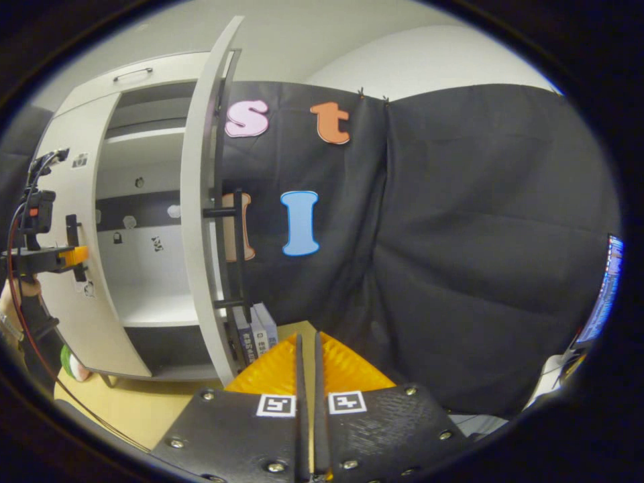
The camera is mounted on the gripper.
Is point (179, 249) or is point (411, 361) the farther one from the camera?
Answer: point (411, 361)
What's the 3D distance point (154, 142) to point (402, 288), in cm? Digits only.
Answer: 95.3
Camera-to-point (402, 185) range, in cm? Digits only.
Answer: 84.6
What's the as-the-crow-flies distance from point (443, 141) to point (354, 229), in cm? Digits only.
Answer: 58.3
